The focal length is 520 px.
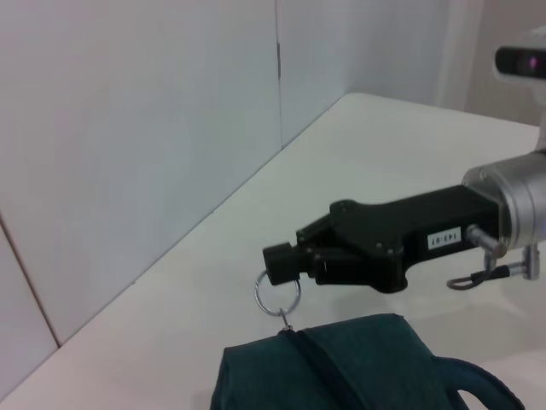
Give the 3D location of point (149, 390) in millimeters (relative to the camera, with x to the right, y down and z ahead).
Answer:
(-94, 147, 420)

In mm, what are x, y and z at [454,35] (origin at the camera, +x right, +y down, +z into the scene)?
(434, -401, 1222)

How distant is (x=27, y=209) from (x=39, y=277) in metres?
0.06

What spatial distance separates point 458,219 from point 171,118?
0.28 metres

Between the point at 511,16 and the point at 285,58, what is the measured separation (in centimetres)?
91.7

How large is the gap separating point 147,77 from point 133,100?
0.02 meters

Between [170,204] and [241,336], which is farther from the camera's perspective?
[170,204]

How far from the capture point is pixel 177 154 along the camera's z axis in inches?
20.16

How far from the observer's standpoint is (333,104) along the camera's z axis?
794mm

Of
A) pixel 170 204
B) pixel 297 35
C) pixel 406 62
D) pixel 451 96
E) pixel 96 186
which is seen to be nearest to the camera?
pixel 96 186

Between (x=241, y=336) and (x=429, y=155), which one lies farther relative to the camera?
(x=429, y=155)

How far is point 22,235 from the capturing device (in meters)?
0.39

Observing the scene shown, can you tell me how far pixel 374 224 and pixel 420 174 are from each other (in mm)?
328

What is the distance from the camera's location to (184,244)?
22.03 inches

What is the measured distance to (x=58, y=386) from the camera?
1.404 feet

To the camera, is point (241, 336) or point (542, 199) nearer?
point (542, 199)

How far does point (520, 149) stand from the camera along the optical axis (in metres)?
0.67

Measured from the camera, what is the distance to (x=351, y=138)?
2.348 ft

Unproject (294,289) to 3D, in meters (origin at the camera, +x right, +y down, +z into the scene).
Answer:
(0.026, 0.078, 0.498)

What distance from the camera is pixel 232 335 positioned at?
45.9 cm

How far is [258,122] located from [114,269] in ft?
0.81

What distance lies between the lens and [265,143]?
65.6 centimetres

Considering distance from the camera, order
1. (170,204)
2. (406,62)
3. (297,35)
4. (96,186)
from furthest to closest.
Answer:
(406,62) > (297,35) > (170,204) > (96,186)
